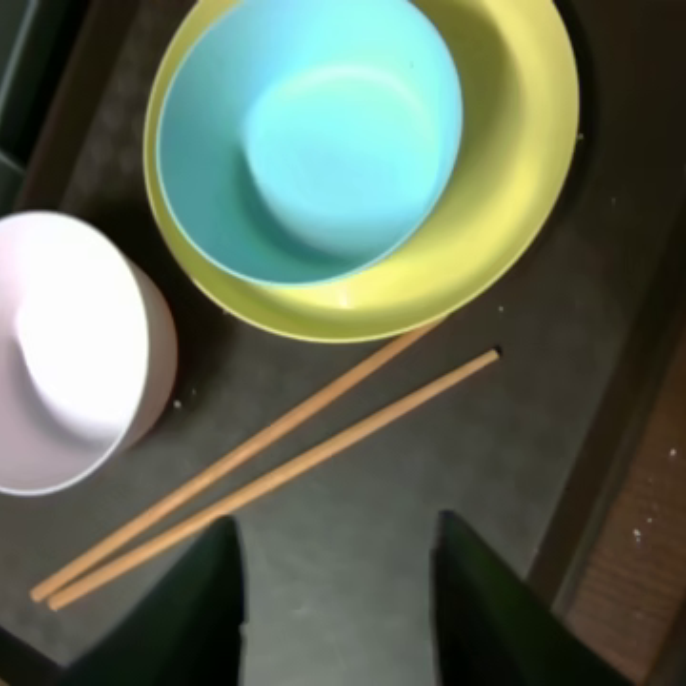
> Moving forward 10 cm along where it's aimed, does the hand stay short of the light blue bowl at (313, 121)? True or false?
true
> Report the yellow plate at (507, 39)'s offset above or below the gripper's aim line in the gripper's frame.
The up/down offset of the yellow plate at (507, 39) from the tool axis, in the gripper frame, is 7.9 cm up.
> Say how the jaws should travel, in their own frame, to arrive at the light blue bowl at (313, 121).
Move the gripper 0.7 cm to the left, 4.6 cm up and 21.9 cm forward.
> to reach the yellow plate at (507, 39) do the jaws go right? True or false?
true
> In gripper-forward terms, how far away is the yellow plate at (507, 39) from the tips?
Close to 20.4 cm.
